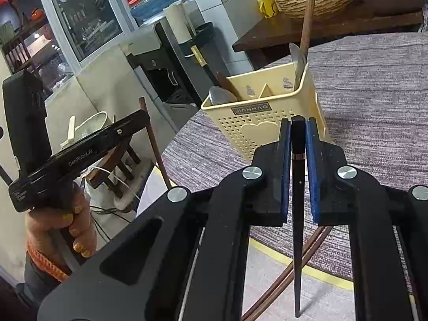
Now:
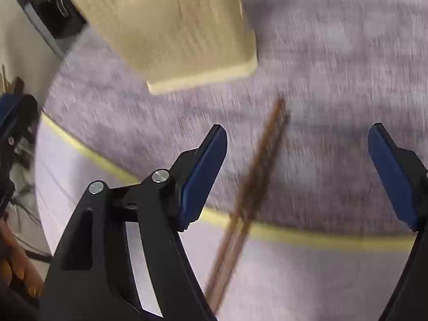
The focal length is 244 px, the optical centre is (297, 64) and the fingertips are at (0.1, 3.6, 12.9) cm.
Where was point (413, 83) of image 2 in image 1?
out of view
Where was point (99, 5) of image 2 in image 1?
[228, 122]
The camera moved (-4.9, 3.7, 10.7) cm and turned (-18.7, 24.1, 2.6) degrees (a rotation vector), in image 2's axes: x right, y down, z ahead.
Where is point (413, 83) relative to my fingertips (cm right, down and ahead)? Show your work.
Match in image 1: out of view, so can't triangulate
Depth: about 20.7 cm
Right of the camera: about 10.8 cm
Down from the camera: about 1.8 cm
From the fingertips = (right, down, depth) - fingertips = (10.8, 1.8, 20.7) - (0.1, 3.6, 12.9) = (10.7, -1.8, 7.8) cm
Between the fingers? no
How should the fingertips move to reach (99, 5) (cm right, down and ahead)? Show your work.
Match in image 1: (228, 122)
Lens distortion: too large to triangulate
Depth: about 14.0 cm
Right of the camera: about -15.5 cm
Down from the camera: about -4.6 cm
From the fingertips = (right, down, depth) - fingertips = (-15.5, -4.6, 14.0) - (0.1, 3.6, 12.9) = (-15.6, -8.2, 1.1) cm
Between the fingers? no
